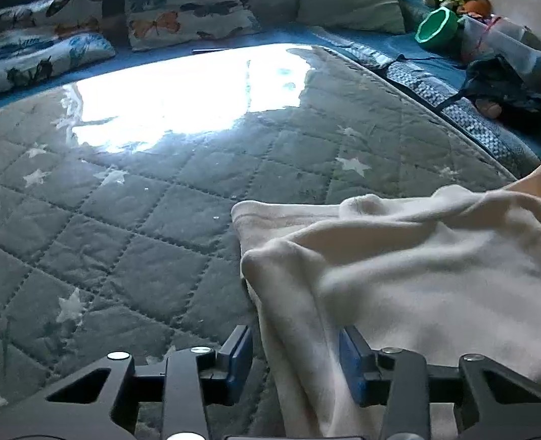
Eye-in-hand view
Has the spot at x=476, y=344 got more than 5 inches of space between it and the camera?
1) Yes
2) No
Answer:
1
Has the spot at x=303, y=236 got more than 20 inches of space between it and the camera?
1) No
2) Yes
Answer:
1
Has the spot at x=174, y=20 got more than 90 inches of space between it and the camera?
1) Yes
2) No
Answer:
2
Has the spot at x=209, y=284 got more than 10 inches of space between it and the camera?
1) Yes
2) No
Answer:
2
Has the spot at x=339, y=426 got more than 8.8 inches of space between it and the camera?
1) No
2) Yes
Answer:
1
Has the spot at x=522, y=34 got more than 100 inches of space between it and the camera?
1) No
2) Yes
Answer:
1
